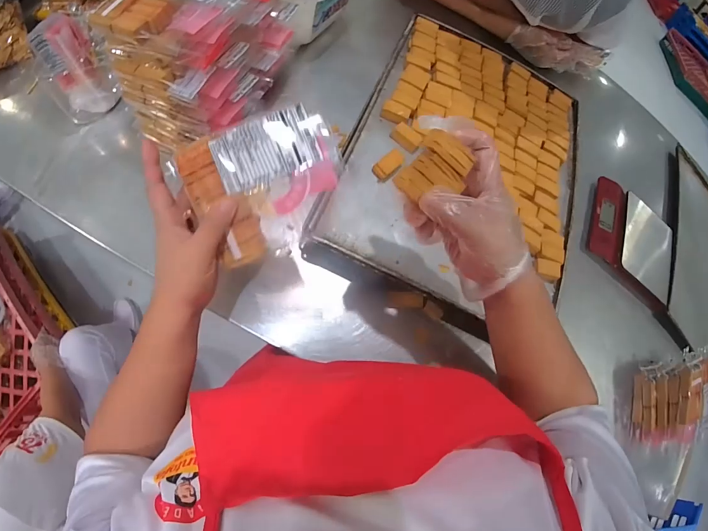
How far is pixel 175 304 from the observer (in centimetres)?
28.0

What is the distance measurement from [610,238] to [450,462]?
0.474 meters

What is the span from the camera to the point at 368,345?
42.4 cm

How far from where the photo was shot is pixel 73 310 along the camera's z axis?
1050 mm

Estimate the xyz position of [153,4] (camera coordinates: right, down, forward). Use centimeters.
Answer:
(-16.7, -23.9, 25.6)

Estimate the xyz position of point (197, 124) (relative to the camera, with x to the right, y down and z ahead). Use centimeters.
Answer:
(-15.5, -14.7, 35.5)

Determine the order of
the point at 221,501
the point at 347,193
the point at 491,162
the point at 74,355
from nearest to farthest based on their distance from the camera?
1. the point at 221,501
2. the point at 491,162
3. the point at 347,193
4. the point at 74,355

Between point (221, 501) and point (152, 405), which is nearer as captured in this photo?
point (221, 501)

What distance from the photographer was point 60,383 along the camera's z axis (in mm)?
593

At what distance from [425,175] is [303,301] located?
0.222 m

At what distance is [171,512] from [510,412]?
0.765 ft

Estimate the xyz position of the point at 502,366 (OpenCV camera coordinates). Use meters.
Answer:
(0.136, 0.088, 0.325)

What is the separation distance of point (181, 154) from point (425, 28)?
1.510ft

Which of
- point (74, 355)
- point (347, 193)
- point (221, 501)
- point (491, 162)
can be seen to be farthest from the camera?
point (74, 355)

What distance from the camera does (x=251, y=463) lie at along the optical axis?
209 mm

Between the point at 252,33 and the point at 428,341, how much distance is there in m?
0.402

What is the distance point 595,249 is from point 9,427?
1251 mm

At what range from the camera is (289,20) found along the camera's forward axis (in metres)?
0.418

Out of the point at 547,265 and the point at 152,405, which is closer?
the point at 152,405

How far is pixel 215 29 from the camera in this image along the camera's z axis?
0.293 metres

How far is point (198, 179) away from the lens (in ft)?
0.928

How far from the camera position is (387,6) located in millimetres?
567

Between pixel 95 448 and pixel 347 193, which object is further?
pixel 347 193
